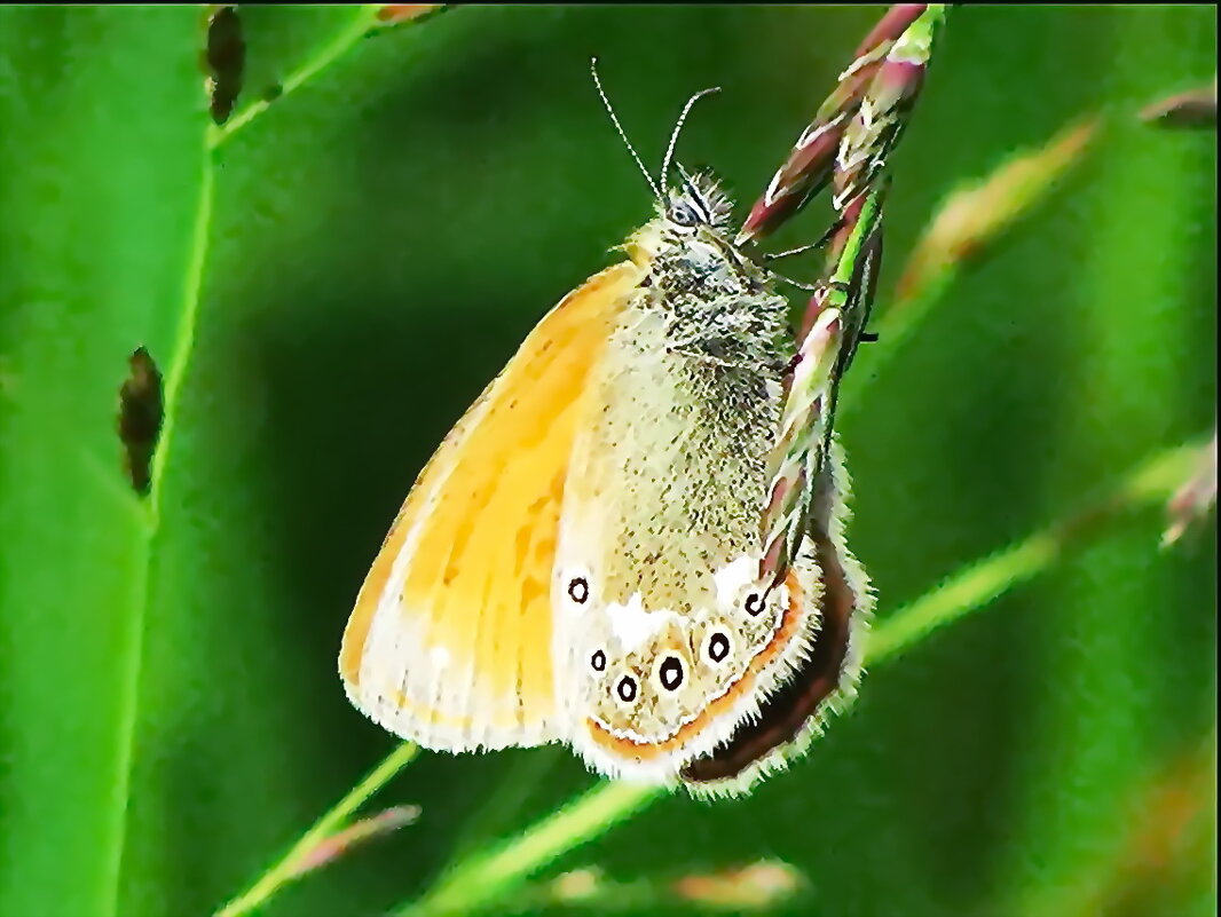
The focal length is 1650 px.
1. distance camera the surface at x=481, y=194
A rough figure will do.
Looking through the camera, the surface at x=481, y=194 is about 5 centimetres away.
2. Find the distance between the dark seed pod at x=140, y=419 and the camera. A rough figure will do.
Relative to the camera, the dark seed pod at x=140, y=419 sits at a depth of 5 centimetres.
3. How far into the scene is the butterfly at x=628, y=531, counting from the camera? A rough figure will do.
From the lens, the butterfly at x=628, y=531 is about 5 centimetres away.
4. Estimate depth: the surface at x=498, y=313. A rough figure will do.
The photo places the surface at x=498, y=313 at a depth of 5 centimetres.
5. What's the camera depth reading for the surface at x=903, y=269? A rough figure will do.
From the viewpoint of this photo, the surface at x=903, y=269 is 6 centimetres away.
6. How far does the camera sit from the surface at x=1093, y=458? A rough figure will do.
The depth of the surface at x=1093, y=458 is 6 centimetres.
